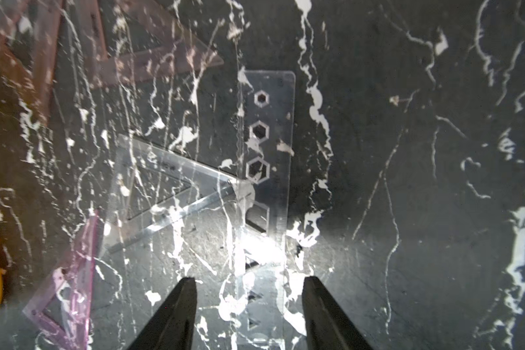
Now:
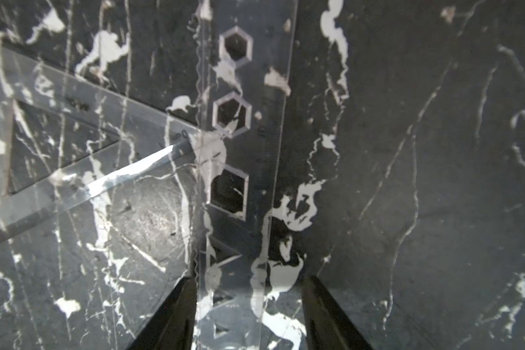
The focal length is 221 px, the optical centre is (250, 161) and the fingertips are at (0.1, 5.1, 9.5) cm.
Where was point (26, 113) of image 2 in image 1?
[141, 172]
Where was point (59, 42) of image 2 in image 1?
[161, 134]
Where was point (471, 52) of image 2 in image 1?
[416, 122]
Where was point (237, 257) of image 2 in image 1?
[265, 265]
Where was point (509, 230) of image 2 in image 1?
[483, 250]
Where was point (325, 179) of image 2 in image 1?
[323, 209]
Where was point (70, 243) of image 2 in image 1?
[158, 252]
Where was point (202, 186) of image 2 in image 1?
[240, 215]
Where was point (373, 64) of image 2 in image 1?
[347, 134]
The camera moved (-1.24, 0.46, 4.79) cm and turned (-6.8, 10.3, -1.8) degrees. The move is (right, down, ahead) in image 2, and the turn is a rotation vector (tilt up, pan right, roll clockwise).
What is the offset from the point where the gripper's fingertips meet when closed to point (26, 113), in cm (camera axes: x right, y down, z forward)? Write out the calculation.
Match in image 1: (141, 172)
Lens distortion: small
Corrected for the turn = (141, 172) rotated by (6.8, -10.3, 1.8) degrees = (86, 141)
Disparity in x = 86 - 26 = 60 px
Pixels from centre = 86 - 250 = -164 px
Depth = (focal length × move right - pixels from centre × move ahead) / disparity = (221 × (-1.24) - (-164) × 4.79) / 60 = (-274.04 - (-785.56)) / 60 = 511.52 / 60 = 8.5 cm
Right of the camera ≈ -8.6 cm
Down from the camera ≈ -1.7 cm
Offset = (right, down, depth) - fingertips = (-8.6, -1.7, 8.5) - (0.1, 5.1, 9.5) = (-8.7, -6.8, -1.0) cm
Between the fingers? no
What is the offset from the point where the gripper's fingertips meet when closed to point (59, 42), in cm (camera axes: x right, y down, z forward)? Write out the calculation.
Match in image 1: (161, 134)
Lens distortion: small
Corrected for the turn = (161, 134) rotated by (6.8, -10.3, 1.8) degrees = (109, 99)
Disparity in y = 99 - 42 = 57 px
Pixels from centre = 99 - 161 = -62 px
Depth = (focal length × move down - pixels from centre × move ahead) / disparity = (221 × 0.46 - (-62) × 4.79) / 57 = (101.66 - (-296.98)) / 57 = 398.64 / 57 = 7.0 cm
Right of the camera ≈ -6.1 cm
Down from the camera ≈ -3.5 cm
Offset = (right, down, depth) - fingertips = (-6.1, -3.5, 7.0) - (0.1, 5.1, 9.5) = (-6.2, -8.6, -2.5) cm
Between the fingers? no
